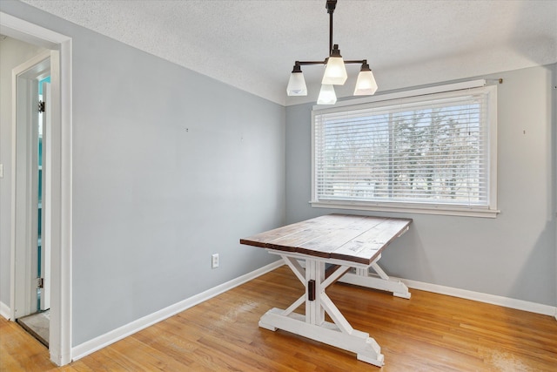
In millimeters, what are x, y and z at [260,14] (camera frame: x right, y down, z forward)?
(-130, -1246, 2061)

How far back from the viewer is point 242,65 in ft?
9.75

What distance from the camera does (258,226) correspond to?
3391 millimetres

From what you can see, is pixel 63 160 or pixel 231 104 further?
pixel 231 104

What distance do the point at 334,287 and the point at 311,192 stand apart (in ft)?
3.96

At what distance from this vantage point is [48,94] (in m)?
2.38

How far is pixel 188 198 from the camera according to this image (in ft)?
8.25

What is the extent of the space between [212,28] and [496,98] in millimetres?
2563

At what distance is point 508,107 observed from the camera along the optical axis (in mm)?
2531

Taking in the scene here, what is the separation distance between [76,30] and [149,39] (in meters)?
0.50

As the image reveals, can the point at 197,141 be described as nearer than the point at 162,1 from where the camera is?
No

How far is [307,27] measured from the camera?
2.23m

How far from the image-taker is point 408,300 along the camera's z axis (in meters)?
2.68

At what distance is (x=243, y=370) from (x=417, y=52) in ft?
9.67

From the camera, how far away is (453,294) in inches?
109

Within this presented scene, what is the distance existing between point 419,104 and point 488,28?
838 mm

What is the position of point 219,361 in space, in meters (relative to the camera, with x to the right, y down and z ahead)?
(-0.37, 1.10, 1.78)

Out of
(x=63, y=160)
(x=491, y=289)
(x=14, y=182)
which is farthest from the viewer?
(x=491, y=289)

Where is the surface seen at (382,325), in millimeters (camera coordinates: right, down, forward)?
(810, 1084, 2207)

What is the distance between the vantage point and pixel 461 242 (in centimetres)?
275

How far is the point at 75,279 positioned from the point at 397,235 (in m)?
2.28

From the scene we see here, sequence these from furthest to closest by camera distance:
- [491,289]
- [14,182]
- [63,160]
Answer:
[491,289] > [14,182] > [63,160]
